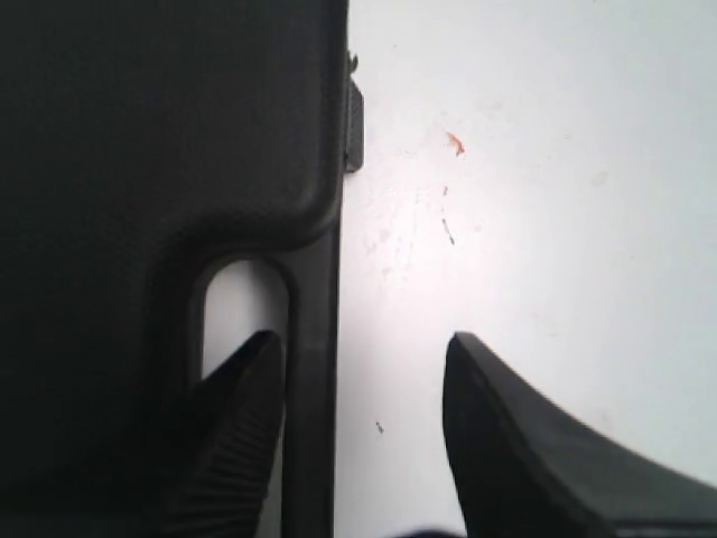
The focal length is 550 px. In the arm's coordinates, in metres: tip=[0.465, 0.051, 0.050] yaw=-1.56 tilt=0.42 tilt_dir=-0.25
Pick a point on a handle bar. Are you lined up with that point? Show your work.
Handle bar: at (312, 371)
Where the gripper would land: (348, 376)
Error right in the image ≈ -0.010 m
Error up in the image ≈ 0.002 m
Image right, in the arm's axes = (cos(yaw), sin(yaw)) = (cos(-1.56), sin(-1.56)) = (0.011, -1.000)
Image up, in the arm's axes = (-sin(yaw), cos(yaw)) = (1.000, 0.011)
Move = error right × image right + error up × image up = -0.010 × (0.011, -1.000) + 0.002 × (1.000, 0.011) = (0.002, 0.010) m
New position = tip + move = (0.465, 0.051) + (0.002, 0.010) = (0.467, 0.061) m
Length of the move = √(0.002² + 0.010²) = 0.010 m
Lined up (within 0.02 m)? 0.010 < 0.02, so yes
